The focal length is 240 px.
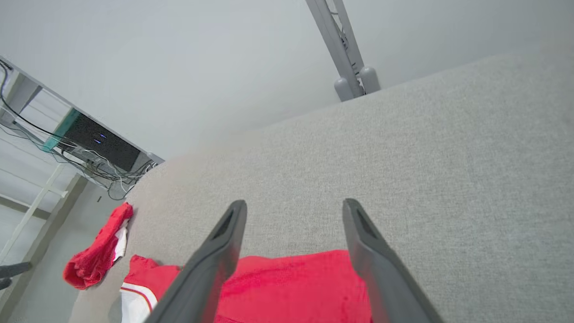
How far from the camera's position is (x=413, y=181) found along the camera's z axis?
0.843ft

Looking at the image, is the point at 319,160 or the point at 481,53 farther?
the point at 481,53

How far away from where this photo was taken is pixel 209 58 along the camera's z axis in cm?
70.4

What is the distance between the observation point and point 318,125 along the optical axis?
0.414 metres

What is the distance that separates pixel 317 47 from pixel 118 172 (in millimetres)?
1580

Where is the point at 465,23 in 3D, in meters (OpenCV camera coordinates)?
(0.384, -0.298, 0.521)

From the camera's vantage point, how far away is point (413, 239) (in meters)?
0.221

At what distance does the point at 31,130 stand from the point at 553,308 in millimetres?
2240

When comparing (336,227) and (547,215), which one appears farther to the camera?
(336,227)

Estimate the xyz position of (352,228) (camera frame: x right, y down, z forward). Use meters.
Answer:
(0.026, 0.026, 0.090)

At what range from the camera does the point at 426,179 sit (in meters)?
0.252

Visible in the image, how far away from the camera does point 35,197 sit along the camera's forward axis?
183.3 cm

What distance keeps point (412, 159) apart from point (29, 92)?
154.3 cm

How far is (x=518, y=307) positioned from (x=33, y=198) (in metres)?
2.741

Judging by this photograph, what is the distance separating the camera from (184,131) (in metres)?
0.991

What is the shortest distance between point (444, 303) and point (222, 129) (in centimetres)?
88.0

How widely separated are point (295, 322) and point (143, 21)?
0.778 metres

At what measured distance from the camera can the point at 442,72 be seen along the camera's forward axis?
0.361 metres

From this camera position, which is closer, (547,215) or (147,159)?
(547,215)

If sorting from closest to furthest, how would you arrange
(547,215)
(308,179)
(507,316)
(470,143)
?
(507,316), (547,215), (470,143), (308,179)

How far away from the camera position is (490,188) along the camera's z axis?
216 mm

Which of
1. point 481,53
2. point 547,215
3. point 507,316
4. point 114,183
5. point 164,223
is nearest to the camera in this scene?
point 507,316

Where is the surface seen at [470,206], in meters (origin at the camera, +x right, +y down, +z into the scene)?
(0.172, 0.042, 0.215)
